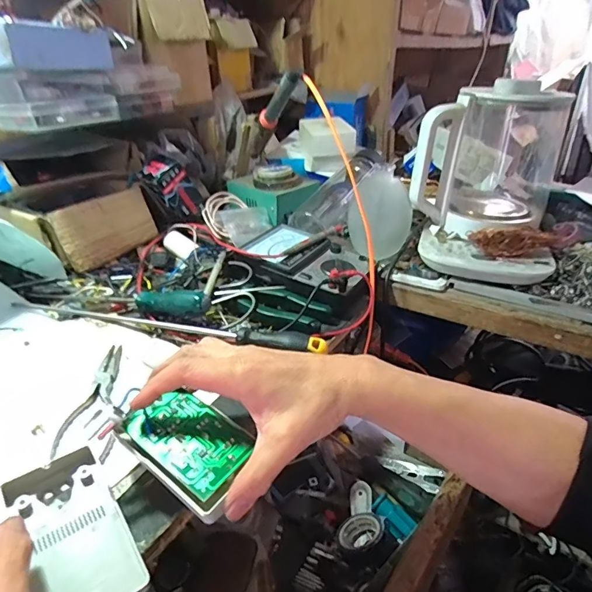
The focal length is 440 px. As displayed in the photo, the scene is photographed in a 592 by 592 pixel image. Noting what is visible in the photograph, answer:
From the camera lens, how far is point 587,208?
1.933 feet

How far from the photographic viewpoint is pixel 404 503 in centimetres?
48.5

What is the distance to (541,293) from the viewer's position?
53.5 cm

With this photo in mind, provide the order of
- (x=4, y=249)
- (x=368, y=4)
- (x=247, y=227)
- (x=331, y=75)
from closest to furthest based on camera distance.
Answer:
(x=4, y=249), (x=247, y=227), (x=368, y=4), (x=331, y=75)

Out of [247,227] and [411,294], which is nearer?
[411,294]

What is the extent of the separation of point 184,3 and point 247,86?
0.832ft

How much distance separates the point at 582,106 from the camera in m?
1.814

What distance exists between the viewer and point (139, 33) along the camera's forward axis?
0.634 m

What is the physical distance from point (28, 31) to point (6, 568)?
1.629ft

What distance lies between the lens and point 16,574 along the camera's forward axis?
0.790 ft

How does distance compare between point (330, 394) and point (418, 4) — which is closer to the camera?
point (330, 394)

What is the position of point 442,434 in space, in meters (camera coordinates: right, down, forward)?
(0.110, 0.105, 0.331)

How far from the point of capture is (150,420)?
1.102 ft

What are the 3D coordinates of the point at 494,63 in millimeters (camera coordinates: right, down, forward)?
(699, -818, 1540)

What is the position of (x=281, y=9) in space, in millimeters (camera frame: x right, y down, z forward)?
(-33, -659, 1009)

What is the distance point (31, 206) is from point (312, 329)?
0.451 meters

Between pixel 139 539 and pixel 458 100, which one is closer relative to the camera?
pixel 139 539

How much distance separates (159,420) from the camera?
0.336 m

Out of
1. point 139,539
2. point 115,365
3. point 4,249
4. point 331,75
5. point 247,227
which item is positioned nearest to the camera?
point 139,539

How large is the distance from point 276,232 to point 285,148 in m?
0.363

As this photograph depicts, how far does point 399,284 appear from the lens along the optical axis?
0.590 meters

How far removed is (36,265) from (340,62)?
2.644 ft

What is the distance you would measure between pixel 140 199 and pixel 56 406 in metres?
0.329
